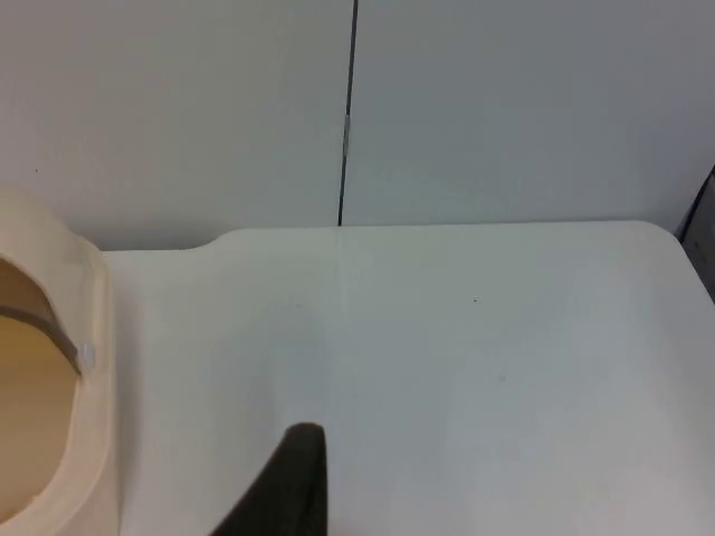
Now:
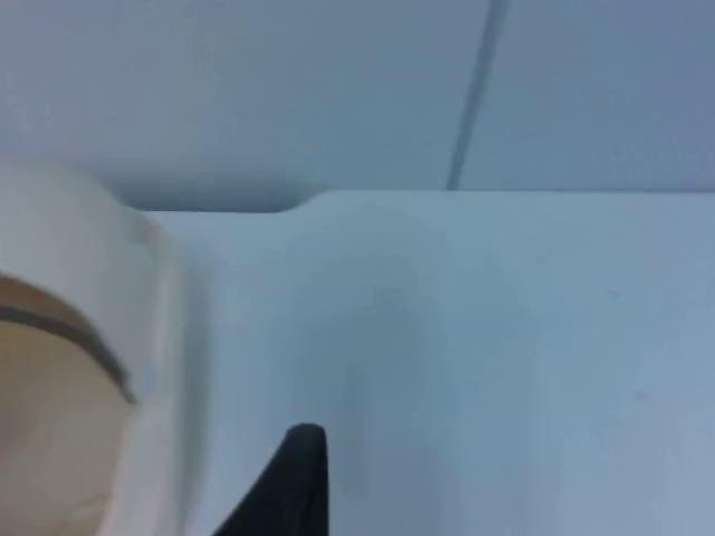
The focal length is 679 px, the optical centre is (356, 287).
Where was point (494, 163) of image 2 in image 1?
[371, 200]
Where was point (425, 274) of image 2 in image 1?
[320, 291]
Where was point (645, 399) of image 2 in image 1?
[500, 375]
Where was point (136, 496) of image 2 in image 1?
[84, 446]
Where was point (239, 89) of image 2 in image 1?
[154, 143]
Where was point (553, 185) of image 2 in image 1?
[421, 218]
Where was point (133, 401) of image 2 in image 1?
[79, 372]
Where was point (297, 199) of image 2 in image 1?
[208, 239]
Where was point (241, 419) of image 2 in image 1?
[166, 417]
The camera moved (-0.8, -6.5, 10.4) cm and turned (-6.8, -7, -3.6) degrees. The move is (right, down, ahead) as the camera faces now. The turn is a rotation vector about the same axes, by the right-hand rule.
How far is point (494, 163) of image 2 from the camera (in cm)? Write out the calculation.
In image 1: (371, 200)
Lens distortion: small
With the camera's turn undone = (371, 200) rotated by (6.8, 7, 3.6) degrees = (464, 119)
Shift in y = 119 - 163 = -44 px
Pixels from centre = 119 - 287 = -168 px
Depth = (focal length * move down - pixels from centre * move ahead) / shift = (679 * (-6.5) - (-168) * 10.4) / (-44) = (-4413.5 - (-1747.2)) / (-44) = -2666.3 / (-44) = 60.6 cm
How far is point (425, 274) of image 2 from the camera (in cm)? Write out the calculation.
In image 1: (320, 291)
Lens distortion: small
With the camera's turn undone = (320, 291) rotated by (6.8, 7, 3.6) degrees = (406, 210)
Shift in y = 210 - 274 = -64 px
Pixels from centre = 210 - 287 = -77 px
Depth = (focal length * move down - pixels from centre * move ahead) / shift = (679 * (-6.5) - (-77) * 10.4) / (-64) = (-4413.5 - (-800.8)) / (-64) = -3612.7 / (-64) = 56.4 cm
